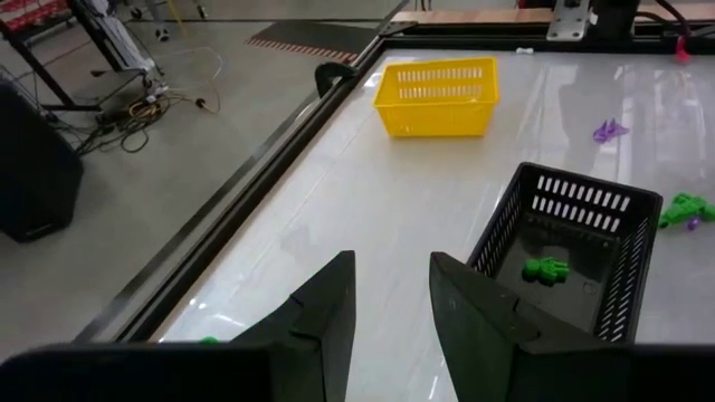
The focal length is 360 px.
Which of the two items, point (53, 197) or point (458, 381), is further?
point (53, 197)

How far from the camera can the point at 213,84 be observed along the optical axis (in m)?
2.71

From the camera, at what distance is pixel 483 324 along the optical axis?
70 millimetres

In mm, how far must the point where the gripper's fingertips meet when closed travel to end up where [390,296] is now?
235

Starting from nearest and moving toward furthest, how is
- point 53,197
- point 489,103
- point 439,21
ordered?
1. point 489,103
2. point 439,21
3. point 53,197

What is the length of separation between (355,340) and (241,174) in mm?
1712

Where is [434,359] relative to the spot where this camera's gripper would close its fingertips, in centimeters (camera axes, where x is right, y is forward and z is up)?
(4.9, 17.9, -10.5)

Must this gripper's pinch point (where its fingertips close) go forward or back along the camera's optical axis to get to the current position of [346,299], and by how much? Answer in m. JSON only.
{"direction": "back", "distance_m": 0.032}

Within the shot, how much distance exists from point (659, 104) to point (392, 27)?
464 millimetres

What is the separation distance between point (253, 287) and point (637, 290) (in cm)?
32.5

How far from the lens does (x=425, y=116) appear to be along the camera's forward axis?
45.2 cm

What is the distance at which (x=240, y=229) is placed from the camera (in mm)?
432

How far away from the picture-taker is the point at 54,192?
6.170 ft

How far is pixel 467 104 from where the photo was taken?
0.43 meters

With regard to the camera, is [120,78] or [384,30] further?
[120,78]

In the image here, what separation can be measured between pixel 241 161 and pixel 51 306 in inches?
41.20

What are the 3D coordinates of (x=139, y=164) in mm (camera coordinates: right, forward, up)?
(-1335, 2163, 238)

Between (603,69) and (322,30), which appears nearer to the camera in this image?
(603,69)

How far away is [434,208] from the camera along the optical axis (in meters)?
0.40

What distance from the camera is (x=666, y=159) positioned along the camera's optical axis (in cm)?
38.0

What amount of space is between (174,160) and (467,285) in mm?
2343

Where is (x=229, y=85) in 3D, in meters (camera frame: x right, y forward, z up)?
(-0.963, 2.645, 0.873)

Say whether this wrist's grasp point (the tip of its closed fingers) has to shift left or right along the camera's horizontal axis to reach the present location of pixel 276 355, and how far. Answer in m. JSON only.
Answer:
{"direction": "left", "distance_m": 0.018}

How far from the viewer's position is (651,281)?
29.6 centimetres

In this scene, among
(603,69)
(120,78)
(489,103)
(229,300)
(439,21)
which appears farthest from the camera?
(120,78)

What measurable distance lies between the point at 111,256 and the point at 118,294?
26.3 centimetres

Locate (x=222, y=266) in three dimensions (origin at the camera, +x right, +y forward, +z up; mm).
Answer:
(-152, 398, -69)
